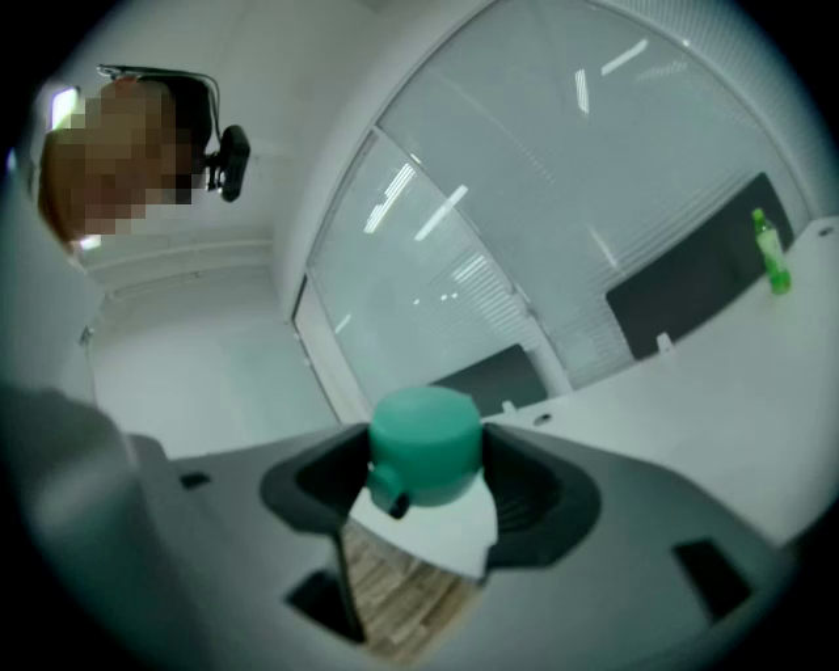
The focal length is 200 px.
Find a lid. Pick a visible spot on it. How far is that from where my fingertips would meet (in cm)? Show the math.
Where the fingertips would meet: at (410, 423), depth ≈ 10.7 cm
Lid: at (425, 412), depth ≈ 10.0 cm
Forward = object depth − fingertip depth = 10.0 − 10.7 = -0.7 cm
Right of the fingertips ≈ 0.8 cm
Down from the fingertips ≈ -1.0 cm
Distance = √(forward² + right² + down²) = √((-0.7)² + 0.8² + (-1.0)²) = 1.5 cm
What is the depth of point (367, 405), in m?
1.456
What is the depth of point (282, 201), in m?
1.773
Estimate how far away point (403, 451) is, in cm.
8.5
